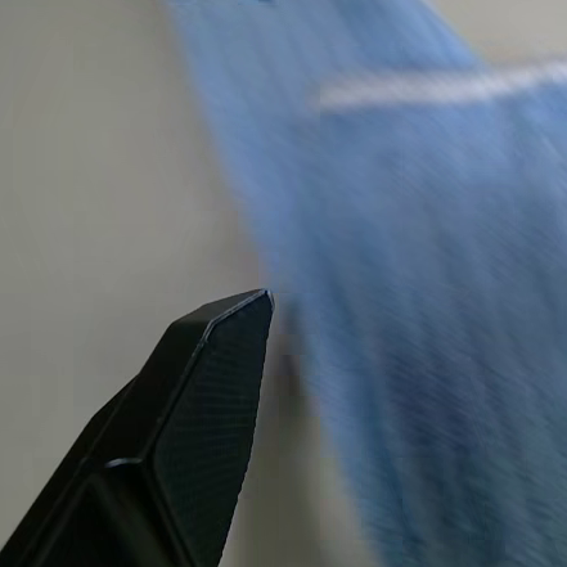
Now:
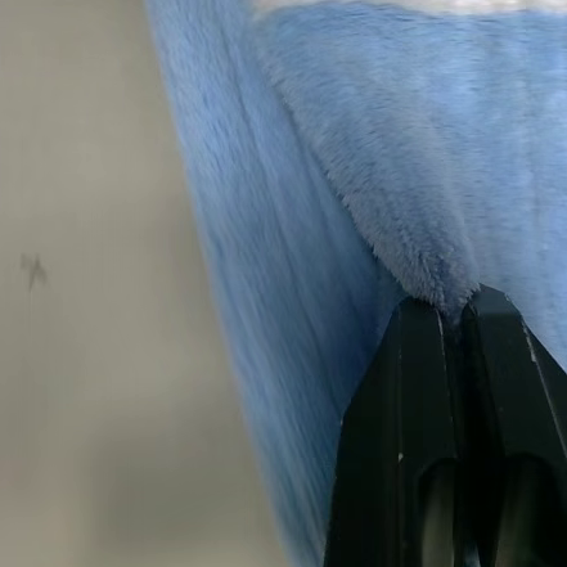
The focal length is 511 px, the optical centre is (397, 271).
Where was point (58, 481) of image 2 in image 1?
out of view
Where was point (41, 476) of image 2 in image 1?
out of view
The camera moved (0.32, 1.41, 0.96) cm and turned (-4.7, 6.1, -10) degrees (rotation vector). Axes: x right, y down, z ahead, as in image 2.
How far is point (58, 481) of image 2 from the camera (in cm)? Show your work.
In image 1: out of view, so can't triangulate
Estimated depth ≈ 8.1 cm
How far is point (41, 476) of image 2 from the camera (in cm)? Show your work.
In image 1: out of view, so can't triangulate
Estimated depth ≈ 8.1 cm
